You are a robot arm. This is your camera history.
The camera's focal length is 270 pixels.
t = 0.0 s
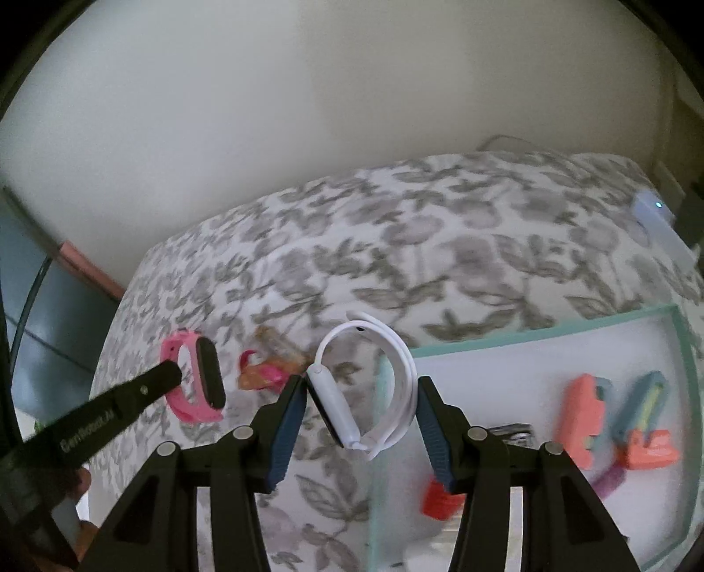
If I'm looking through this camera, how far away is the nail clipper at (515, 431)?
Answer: 14.0 cm
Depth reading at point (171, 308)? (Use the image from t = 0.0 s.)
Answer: 42.9 cm
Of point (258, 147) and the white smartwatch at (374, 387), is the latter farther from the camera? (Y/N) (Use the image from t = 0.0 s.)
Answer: N
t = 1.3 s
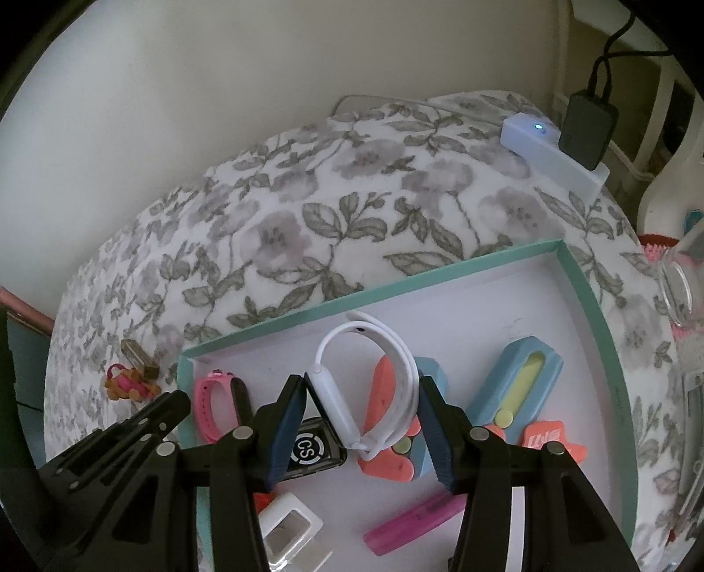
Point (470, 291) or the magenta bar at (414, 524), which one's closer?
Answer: the magenta bar at (414, 524)
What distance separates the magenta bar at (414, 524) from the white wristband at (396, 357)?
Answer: 10.2 cm
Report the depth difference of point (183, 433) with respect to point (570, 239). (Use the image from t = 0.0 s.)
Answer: 6.7 cm
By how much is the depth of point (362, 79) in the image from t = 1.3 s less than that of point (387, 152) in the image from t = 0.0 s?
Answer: 11.0 cm
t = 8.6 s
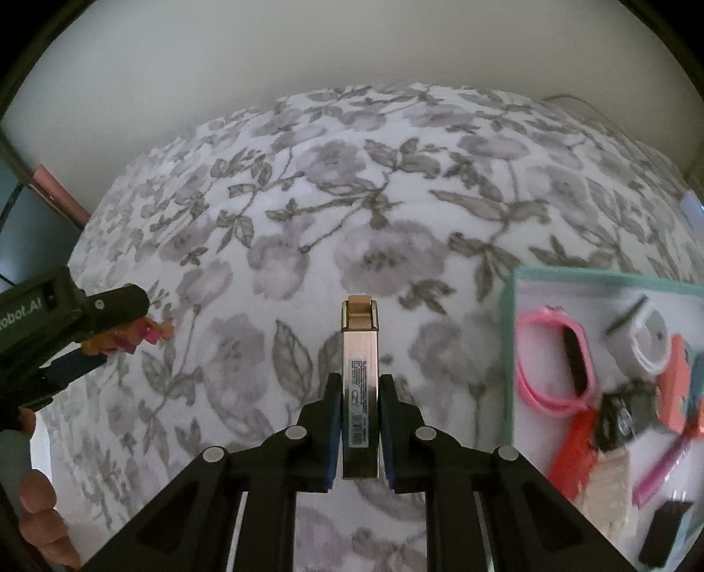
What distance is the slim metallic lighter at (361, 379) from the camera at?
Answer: 10.7 cm
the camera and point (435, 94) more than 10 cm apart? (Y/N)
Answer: Y
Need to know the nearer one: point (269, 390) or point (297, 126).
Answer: point (269, 390)
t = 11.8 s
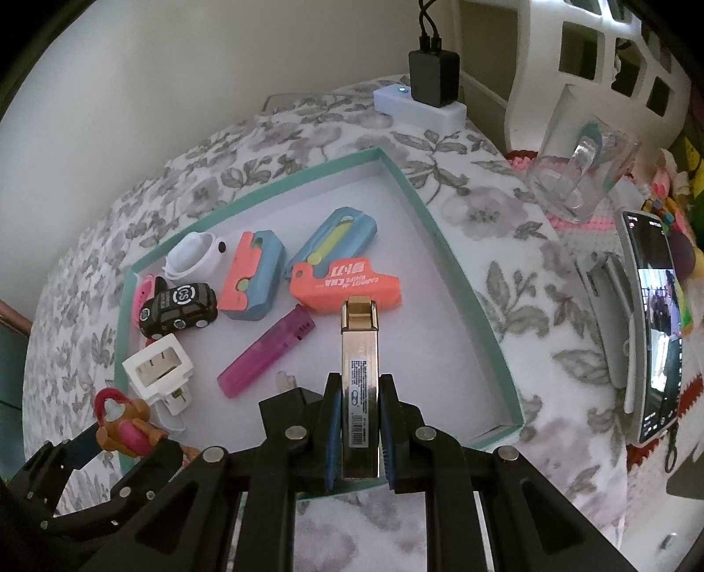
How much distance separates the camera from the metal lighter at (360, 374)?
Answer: 10.9 cm
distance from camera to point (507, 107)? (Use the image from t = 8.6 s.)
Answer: 21.8 cm
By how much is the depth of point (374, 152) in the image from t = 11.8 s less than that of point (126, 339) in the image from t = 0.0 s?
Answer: 27.3 cm
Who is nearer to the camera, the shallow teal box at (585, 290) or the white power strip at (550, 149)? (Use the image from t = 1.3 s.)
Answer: the shallow teal box
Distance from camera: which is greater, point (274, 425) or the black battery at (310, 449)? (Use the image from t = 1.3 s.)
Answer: the black battery at (310, 449)
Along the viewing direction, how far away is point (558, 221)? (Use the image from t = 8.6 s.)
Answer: 15.6 cm
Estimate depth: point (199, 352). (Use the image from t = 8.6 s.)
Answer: 18.1 cm
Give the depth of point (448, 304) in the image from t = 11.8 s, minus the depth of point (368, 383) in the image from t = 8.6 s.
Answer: 5.9 cm
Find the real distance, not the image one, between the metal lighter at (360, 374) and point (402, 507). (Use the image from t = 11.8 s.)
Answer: 9.3 cm
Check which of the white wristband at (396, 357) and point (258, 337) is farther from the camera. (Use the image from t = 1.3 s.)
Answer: point (258, 337)
